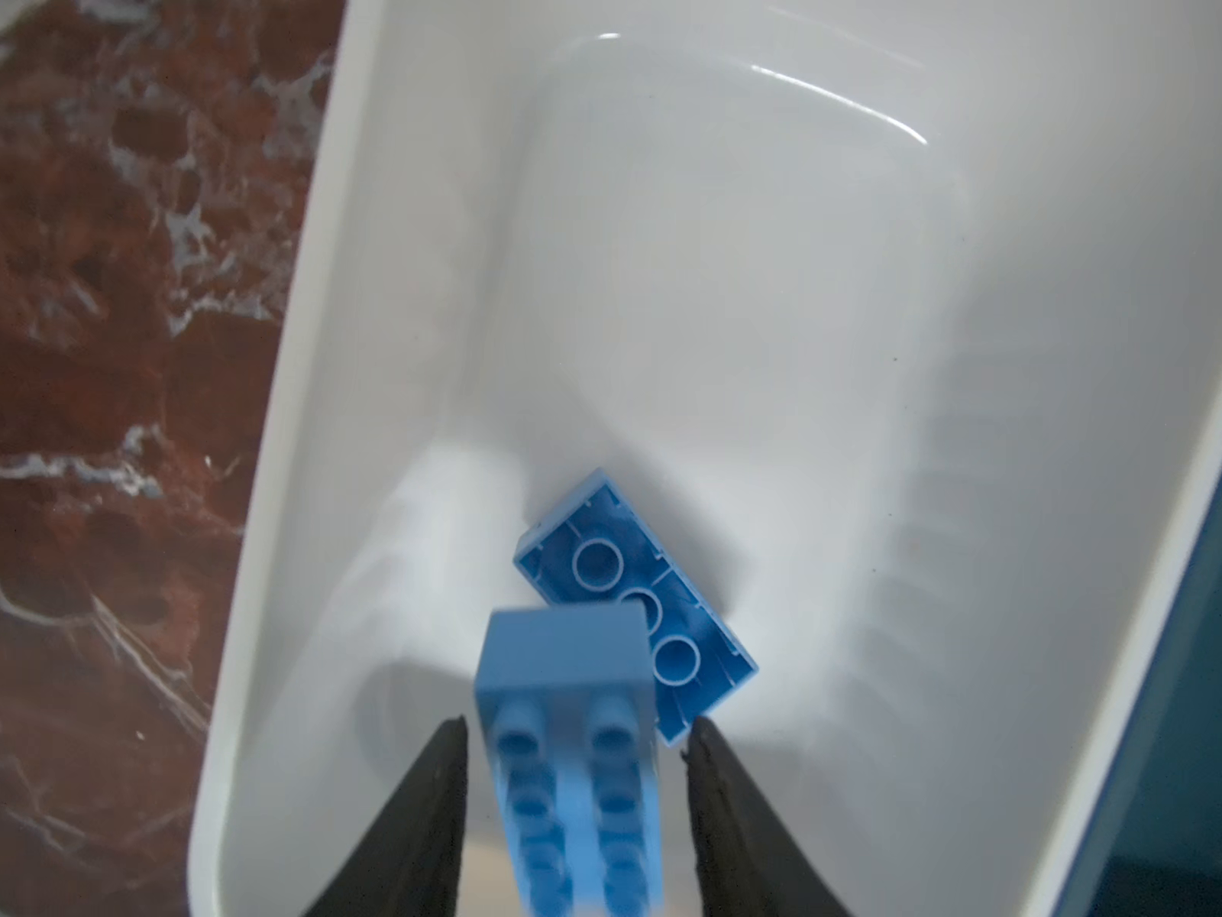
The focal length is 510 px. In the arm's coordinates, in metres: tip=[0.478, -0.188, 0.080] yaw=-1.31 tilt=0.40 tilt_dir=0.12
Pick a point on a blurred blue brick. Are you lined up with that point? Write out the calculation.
Blurred blue brick: at (559, 659)
Spot straight below the gripper: (574, 746)
Offset right in the image ~ -0.003 m
Offset up in the image ~ 0.017 m
Image right, in the arm's axes = (cos(yaw), sin(yaw)) = (cos(-1.31), sin(-1.31)) = (0.258, -0.966)
Image up, in the arm's axes = (-sin(yaw), cos(yaw)) = (0.966, 0.258)
Move = offset right * image right + offset up * image up = -0.003 * (0.258, -0.966) + 0.017 * (0.966, 0.258) = (0.016, 0.007) m
Goal = tip + move = (0.478, -0.188) + (0.016, 0.007) = (0.494, -0.181) m
Distance to move = sqrt(0.016**2 + 0.007**2) = 0.017 m
Lined up (within 0.02 m)? 0.017 < 0.02, so yes
